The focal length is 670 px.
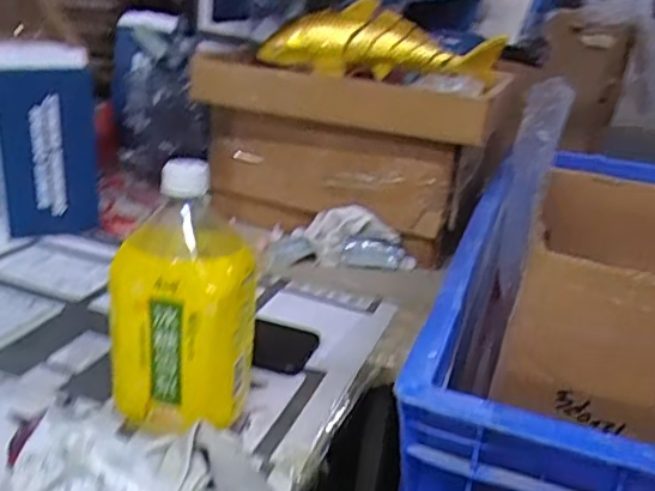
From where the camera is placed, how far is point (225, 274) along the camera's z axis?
46.3cm

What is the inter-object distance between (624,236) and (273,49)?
0.470 m

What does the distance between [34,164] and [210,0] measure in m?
0.416

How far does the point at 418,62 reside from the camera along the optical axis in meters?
0.842

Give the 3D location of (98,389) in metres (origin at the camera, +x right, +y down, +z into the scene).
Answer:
(-0.191, 0.120, 0.558)

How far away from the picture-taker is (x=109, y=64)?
1143mm

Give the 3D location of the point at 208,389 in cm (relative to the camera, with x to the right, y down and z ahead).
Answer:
(-8.6, 10.5, 48.5)

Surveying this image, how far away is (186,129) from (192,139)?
0.019 meters

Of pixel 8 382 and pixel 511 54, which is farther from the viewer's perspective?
pixel 511 54

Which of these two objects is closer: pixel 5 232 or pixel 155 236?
pixel 155 236

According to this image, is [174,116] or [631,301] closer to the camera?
[631,301]

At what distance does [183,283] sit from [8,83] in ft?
1.407

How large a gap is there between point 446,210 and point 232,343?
1.450 feet

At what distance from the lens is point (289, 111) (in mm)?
827

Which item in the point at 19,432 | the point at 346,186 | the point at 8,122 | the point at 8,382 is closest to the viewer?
the point at 19,432

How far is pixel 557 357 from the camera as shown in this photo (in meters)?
0.471

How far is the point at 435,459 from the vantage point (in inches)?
17.36

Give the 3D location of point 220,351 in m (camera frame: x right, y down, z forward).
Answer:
(-0.076, 0.076, 0.478)

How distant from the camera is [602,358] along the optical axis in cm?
46.0

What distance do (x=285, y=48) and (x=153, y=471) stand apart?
56.1cm

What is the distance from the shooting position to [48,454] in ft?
1.388

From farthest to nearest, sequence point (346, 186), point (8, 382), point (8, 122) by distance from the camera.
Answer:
1. point (346, 186)
2. point (8, 122)
3. point (8, 382)

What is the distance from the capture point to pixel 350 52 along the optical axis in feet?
2.700
